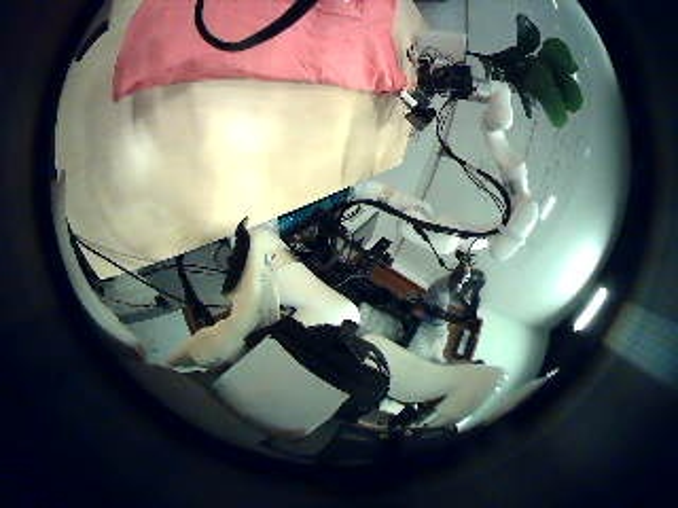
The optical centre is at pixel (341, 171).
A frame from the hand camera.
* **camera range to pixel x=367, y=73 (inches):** 14.7
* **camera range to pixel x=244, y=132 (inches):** 9.1
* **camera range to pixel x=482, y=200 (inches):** 37.7
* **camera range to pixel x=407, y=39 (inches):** 18.3
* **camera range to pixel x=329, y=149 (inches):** 15.9
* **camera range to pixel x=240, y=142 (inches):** 9.1
